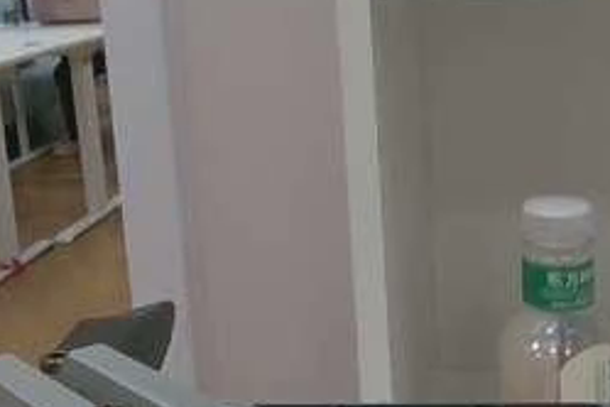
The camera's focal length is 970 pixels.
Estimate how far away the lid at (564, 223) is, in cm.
53.3
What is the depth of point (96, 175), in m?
3.81
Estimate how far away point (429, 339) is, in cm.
75.4
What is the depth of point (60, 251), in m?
3.43
